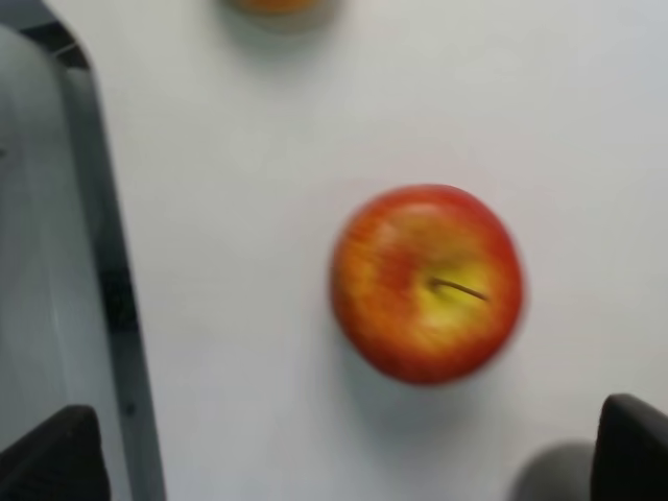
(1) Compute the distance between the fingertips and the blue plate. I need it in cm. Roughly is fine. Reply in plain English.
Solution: No blue plate in view, so I can't say.
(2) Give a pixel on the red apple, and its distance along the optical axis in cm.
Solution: (428,283), 23 cm
